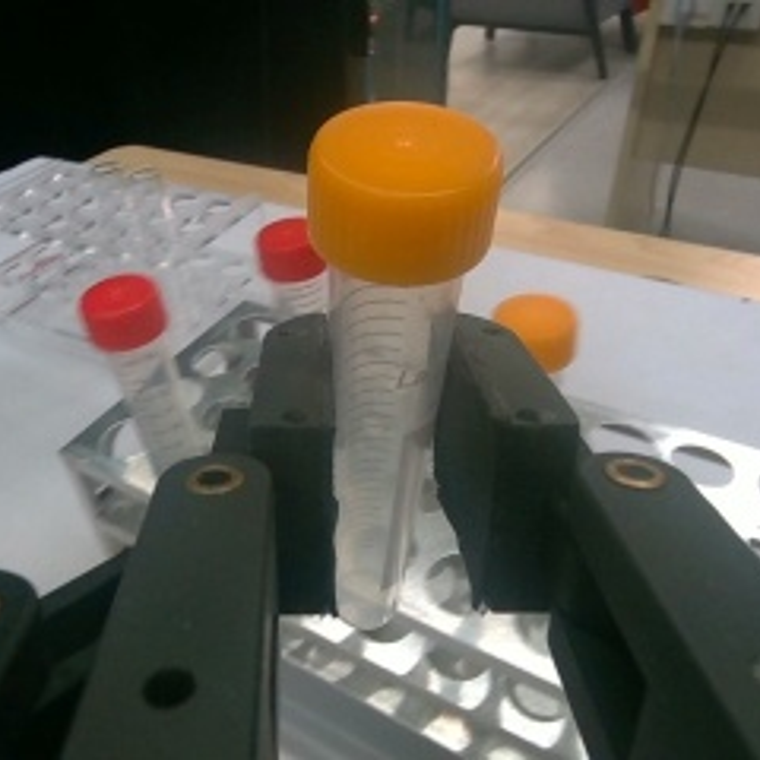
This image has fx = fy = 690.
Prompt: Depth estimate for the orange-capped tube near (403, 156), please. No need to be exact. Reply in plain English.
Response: I'd say 6 cm.

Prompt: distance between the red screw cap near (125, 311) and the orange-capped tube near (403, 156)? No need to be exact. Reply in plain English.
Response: ~12 cm

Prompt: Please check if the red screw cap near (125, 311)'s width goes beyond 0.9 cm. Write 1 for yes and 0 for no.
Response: 1

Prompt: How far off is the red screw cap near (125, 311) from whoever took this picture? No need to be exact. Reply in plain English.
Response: Estimated at 17 cm.

